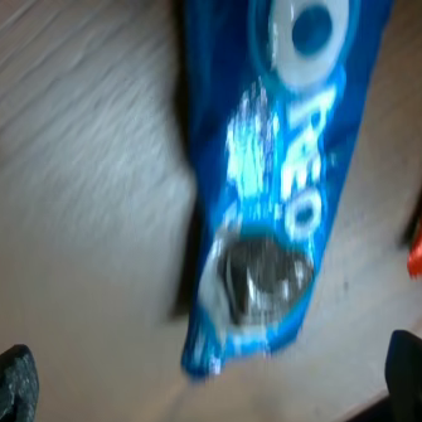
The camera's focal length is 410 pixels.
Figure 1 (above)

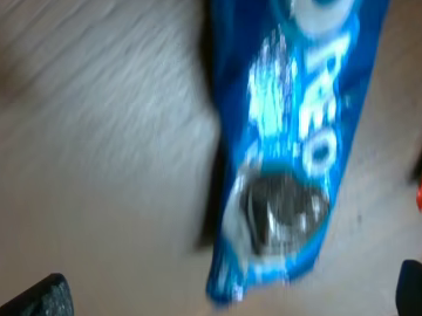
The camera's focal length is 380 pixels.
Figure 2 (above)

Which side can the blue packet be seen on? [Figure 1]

right

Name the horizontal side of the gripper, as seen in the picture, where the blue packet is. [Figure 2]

right

